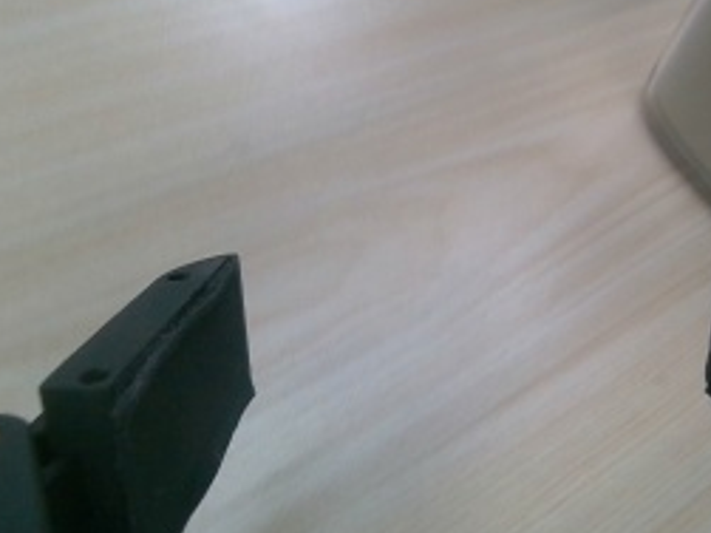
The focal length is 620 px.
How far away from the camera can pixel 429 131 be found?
0.205 meters

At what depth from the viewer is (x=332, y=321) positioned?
17.1 cm

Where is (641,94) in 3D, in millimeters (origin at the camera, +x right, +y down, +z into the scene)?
(108, -65, 220)

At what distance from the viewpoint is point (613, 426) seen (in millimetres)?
161

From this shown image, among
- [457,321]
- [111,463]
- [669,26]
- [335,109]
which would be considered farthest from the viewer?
[669,26]

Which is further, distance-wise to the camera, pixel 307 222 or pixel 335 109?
pixel 335 109

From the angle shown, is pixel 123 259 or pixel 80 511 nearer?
pixel 80 511

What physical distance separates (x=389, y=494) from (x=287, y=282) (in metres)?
0.063

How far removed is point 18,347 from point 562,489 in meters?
0.141

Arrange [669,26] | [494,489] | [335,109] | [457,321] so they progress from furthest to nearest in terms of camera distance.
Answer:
[669,26] > [335,109] > [457,321] > [494,489]

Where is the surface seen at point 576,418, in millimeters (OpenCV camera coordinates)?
(60, 41, 161)

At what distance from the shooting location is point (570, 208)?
0.636 feet

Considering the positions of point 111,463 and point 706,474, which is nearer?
point 111,463

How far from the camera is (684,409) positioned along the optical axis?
0.538 feet

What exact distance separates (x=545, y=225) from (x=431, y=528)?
0.097 metres

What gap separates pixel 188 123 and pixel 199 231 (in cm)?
4.0

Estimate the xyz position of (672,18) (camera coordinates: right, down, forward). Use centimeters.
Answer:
(13.4, -10.5, 24.3)

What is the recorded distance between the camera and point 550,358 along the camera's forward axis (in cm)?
16.9

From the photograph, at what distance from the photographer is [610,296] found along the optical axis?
0.180 m

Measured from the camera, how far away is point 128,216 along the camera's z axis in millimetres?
182

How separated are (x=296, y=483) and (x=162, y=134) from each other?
0.113m

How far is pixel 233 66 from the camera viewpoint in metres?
0.212

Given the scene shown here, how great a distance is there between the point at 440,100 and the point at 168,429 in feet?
0.541
